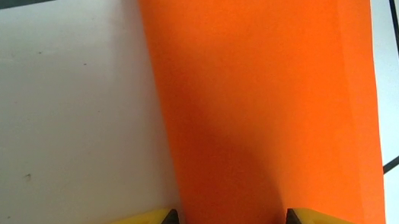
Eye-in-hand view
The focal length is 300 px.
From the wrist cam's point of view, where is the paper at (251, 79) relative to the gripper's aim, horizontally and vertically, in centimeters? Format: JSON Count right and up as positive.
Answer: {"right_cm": 0.6, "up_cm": 3.9}
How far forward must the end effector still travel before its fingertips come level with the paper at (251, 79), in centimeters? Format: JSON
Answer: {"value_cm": 2.0}
